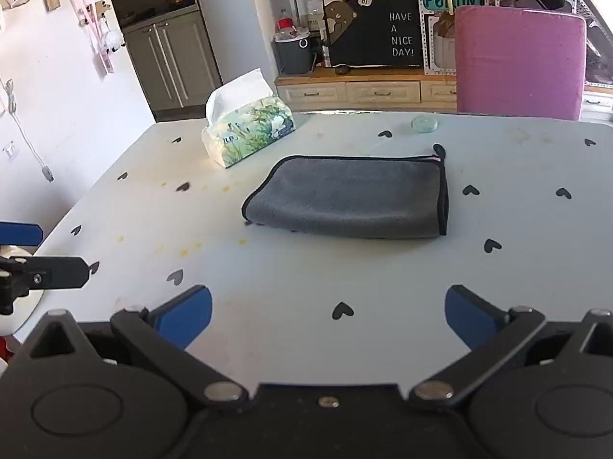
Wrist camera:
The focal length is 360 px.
[request] Is the floral tissue pack at x=247, y=118's width under 10 inches? (Y/N)
[reply] Y
[request] Say which is more distant from the camera: the floral tissue pack at x=247, y=118 or the grey towel at x=341, y=196.
[reply] the floral tissue pack
[request] What's the range from the camera to the pink cushion at x=520, y=63? [inches] A rough figure will do. Write numbers in words.
[reply] sixty-four inches
